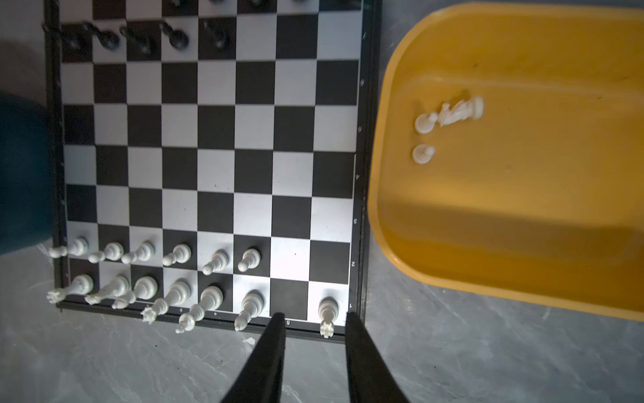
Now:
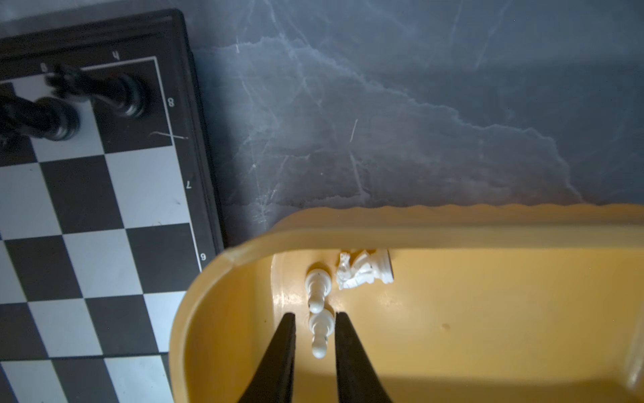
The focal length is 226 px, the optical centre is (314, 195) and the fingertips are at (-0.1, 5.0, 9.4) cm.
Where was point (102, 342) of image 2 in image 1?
[275, 140]
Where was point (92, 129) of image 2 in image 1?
out of view
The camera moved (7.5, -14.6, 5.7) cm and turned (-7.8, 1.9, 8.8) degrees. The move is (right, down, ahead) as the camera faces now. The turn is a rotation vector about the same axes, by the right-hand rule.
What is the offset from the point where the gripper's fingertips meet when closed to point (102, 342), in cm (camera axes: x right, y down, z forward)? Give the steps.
Match in image 1: (275, 140)
Lens distortion: small
Corrected for the turn = (275, 140) rotated by (7.8, -1.9, -8.8) degrees = (255, 113)
Disparity in y = 113 - 342 = -229 px
Pixels from centre = 113 - 195 = -82 px
Depth = (focal length · move down - pixels from centre · move ahead) / disparity = (226 · (-14.6) - (-82) · 5.7) / (-229) = (-3299.6 - (-467.4)) / (-229) = -2832.2 / (-229) = 12.4 cm
Right of the camera ≈ -11.7 cm
Down from the camera ≈ 7.5 cm
Offset = (right, down, depth) - fingertips = (-11.7, 7.5, 12.4) - (-0.1, 5.0, 9.4) = (-11.6, 2.5, 3.0) cm
Would closing now pinch that exact spot? no
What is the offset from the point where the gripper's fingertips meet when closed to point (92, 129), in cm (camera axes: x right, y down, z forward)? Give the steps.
Match in image 1: out of view, so can't triangulate
Depth by eye ≈ 10.7 cm
Right of the camera ≈ -10.5 cm
Down from the camera ≈ -2.9 cm
Offset = (right, down, depth) - fingertips = (-10.5, -2.9, 10.7) - (-0.1, 5.0, 9.4) = (-10.4, -7.9, 1.3) cm
Would closing now pinch that exact spot? no
